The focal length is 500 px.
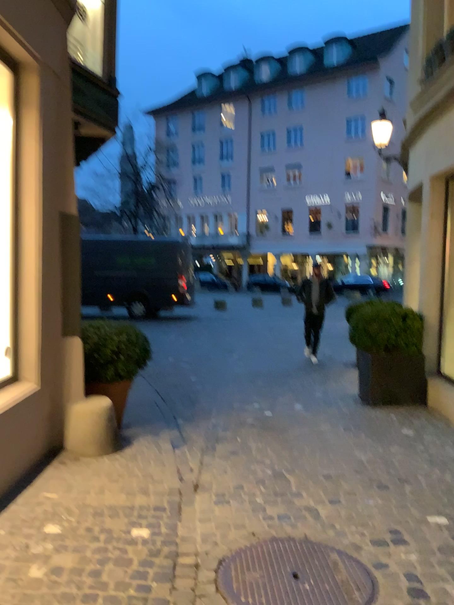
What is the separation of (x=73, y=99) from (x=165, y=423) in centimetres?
302

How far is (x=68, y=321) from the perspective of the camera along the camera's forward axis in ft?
13.1

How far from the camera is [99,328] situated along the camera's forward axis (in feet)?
15.2

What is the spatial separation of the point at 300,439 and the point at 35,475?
7.00ft

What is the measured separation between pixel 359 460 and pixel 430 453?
612 millimetres

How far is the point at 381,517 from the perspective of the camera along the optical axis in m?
2.88

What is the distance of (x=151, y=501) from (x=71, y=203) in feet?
7.67

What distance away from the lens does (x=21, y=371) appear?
365 cm

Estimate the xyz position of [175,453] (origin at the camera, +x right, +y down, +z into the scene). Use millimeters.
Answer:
(-406, 1257, 3982)

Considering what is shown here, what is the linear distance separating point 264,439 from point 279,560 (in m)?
1.91

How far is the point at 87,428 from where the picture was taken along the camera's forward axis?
3.88 meters

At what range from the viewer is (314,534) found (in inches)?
106

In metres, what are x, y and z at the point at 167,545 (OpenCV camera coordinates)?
(-0.30, 1.28, 2.56)

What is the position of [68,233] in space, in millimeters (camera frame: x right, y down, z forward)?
(-1249, -491, 3969)

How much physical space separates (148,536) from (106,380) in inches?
76.9

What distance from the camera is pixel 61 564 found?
7.72 feet

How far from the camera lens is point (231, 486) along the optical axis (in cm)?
333

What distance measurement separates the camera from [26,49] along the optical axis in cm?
324
